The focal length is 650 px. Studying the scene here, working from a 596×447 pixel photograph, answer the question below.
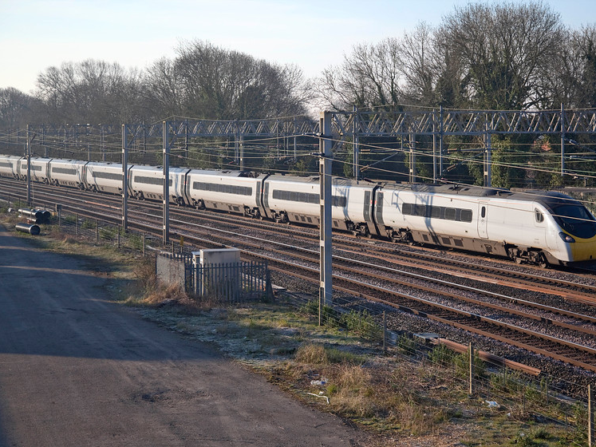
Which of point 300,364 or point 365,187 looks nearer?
point 300,364

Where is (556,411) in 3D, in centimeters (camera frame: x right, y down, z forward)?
(407, 296, 1027)

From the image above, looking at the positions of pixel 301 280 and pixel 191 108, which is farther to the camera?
pixel 191 108

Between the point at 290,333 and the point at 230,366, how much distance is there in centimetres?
268

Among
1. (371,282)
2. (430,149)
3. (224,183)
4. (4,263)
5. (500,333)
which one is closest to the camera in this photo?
(500,333)

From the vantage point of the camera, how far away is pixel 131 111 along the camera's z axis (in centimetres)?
7379

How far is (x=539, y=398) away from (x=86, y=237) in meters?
27.8

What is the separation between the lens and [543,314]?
1711 cm

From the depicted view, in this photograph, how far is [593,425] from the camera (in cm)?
872

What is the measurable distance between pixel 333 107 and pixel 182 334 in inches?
1784

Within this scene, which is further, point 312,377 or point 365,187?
point 365,187

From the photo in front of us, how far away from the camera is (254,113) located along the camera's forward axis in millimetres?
65150

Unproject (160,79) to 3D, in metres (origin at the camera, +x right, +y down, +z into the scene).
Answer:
(-14.99, -15.73, 71.58)

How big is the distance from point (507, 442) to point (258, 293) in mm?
11144

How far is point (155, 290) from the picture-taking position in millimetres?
20134

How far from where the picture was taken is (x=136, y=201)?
52.7 metres

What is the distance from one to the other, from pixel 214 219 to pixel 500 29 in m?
25.7

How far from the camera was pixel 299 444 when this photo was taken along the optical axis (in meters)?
9.05

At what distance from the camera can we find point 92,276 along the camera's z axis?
24214mm

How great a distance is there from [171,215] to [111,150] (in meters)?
40.3

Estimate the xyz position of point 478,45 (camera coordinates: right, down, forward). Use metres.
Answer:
(13.48, -13.33, 48.86)

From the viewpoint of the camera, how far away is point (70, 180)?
207ft

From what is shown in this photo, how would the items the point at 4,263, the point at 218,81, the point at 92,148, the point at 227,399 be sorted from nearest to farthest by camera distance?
the point at 227,399
the point at 4,263
the point at 218,81
the point at 92,148
